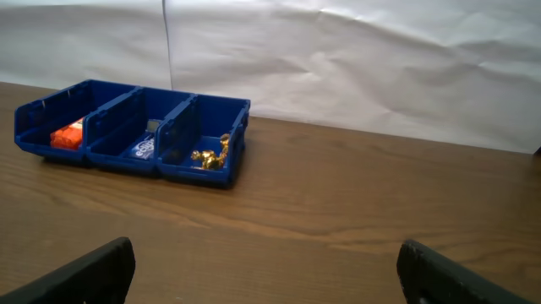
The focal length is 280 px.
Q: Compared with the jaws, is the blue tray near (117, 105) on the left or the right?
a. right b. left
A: b
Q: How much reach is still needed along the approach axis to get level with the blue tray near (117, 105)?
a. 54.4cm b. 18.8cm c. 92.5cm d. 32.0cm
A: d
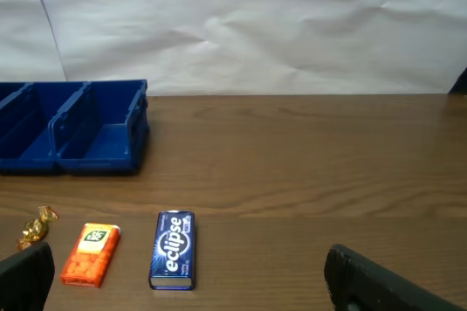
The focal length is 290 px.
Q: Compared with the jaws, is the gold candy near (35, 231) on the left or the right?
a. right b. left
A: b
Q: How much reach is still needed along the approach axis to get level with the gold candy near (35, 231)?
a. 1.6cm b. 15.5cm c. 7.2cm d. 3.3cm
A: b
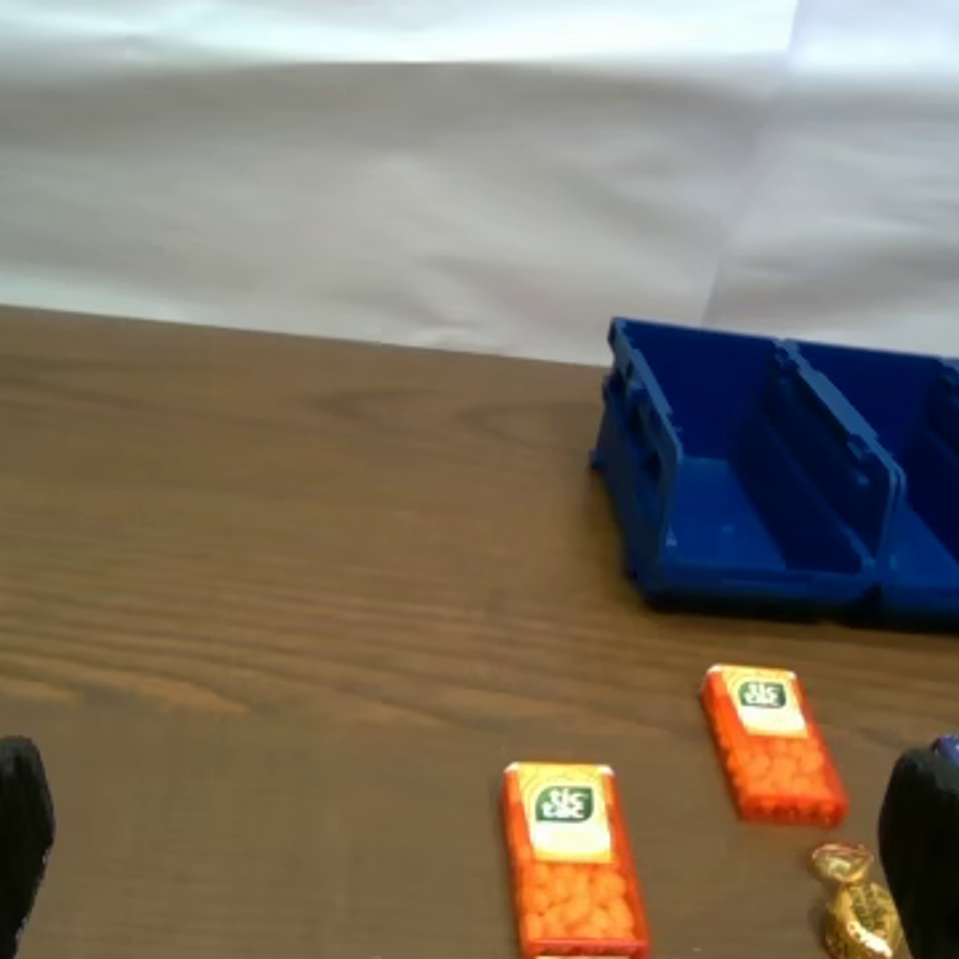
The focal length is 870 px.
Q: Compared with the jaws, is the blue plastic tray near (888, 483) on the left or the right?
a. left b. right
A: b
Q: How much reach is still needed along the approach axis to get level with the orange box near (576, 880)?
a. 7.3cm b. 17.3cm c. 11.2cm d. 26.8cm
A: c
